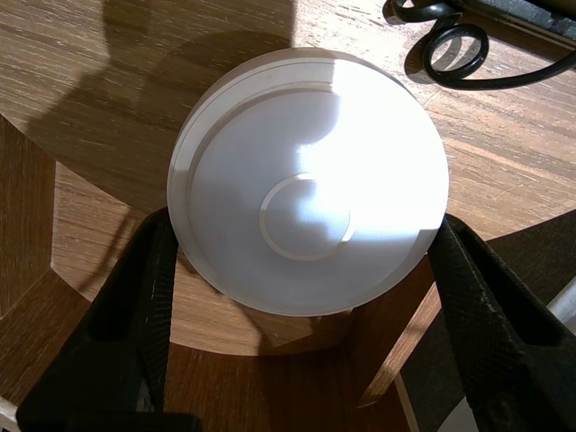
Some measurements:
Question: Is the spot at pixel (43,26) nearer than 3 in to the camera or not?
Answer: No

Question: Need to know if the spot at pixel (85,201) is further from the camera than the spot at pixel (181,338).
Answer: No

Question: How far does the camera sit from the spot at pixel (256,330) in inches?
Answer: 12.9 in

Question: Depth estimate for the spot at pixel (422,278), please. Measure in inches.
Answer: 9.5 in

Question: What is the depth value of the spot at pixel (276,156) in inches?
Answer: 3.8 in

